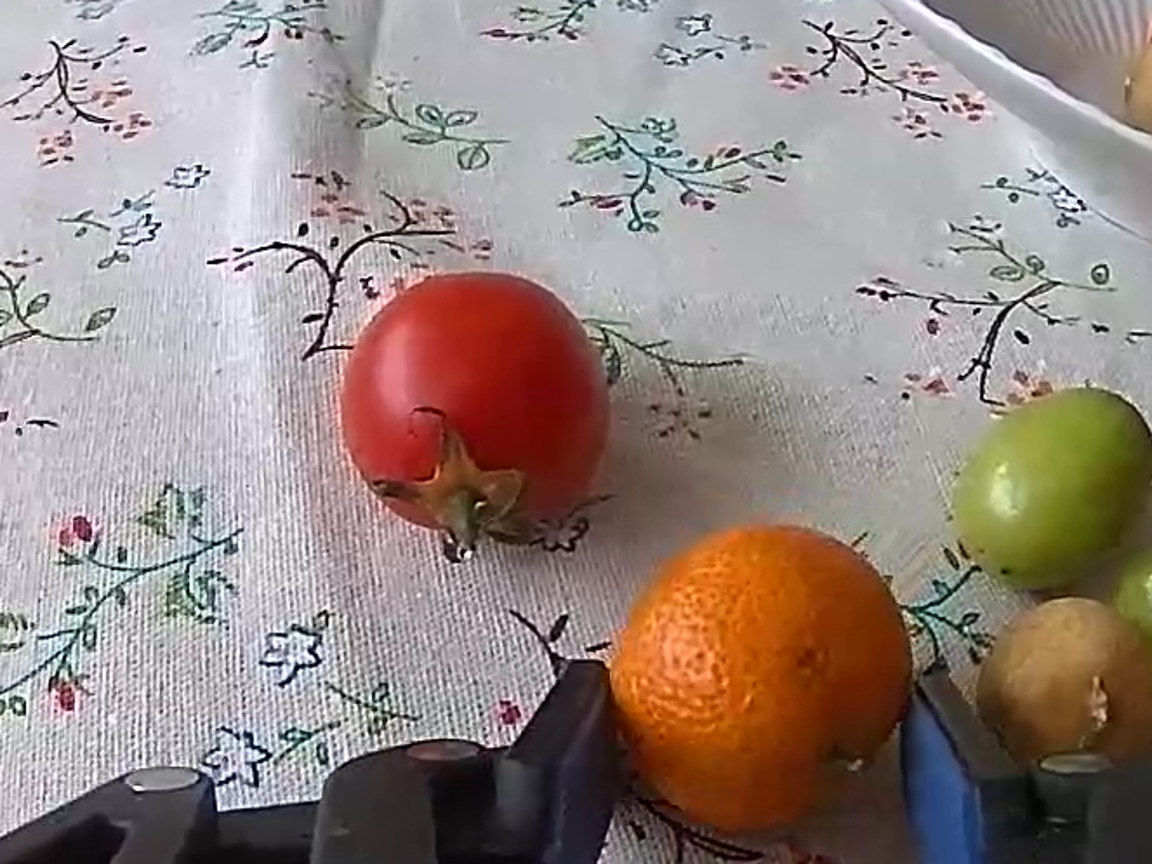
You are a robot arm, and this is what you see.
how far away is the red tomato at column 471, row 385 from the camera in this shot
In millimetres, please. Number only.
=> 169
More than 62 mm wide: is that true of the red tomato at column 471, row 385?
=> no
